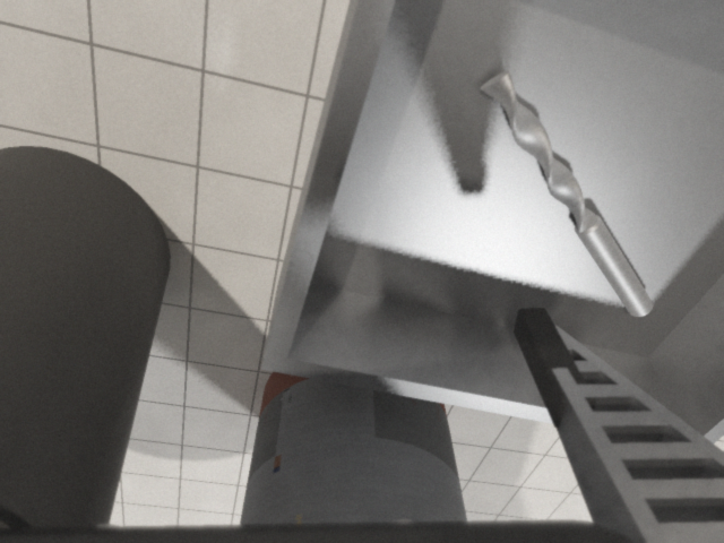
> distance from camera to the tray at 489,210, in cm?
13.9 cm
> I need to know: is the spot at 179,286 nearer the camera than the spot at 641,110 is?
No
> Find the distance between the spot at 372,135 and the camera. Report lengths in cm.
12.6 cm
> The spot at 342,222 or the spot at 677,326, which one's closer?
The spot at 342,222
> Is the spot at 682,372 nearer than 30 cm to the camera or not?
Yes
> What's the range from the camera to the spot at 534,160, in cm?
13.0 cm
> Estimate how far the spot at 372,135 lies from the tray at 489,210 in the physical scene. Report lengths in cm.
4.0 cm
